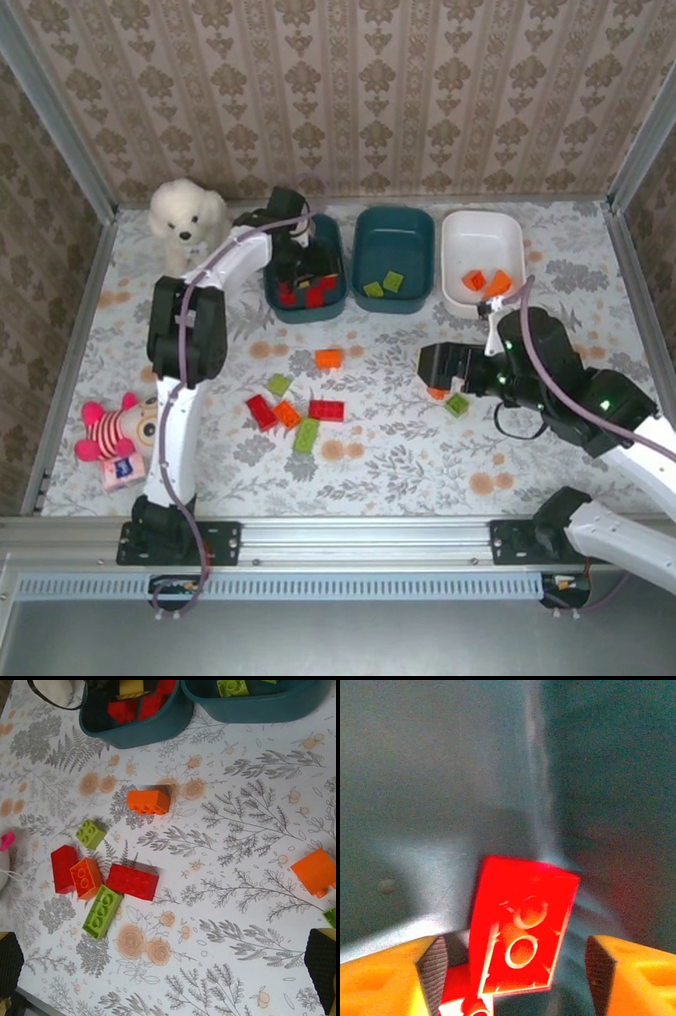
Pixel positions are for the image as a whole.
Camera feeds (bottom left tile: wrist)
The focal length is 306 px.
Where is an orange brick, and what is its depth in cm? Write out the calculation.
Position in the image: (317, 872)
Opposite edges: (302, 885), (335, 862)
Size in pixels = √((335 − 302)² + (885 − 862)²) = 40 px
Real size ≈ 3.4 cm
Depth = focal length × real size ÷ size in pixels = 306 × 3.4 ÷ 40 = 26.0 cm
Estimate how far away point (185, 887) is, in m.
0.355
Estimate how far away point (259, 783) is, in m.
0.344
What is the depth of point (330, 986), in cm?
8.3
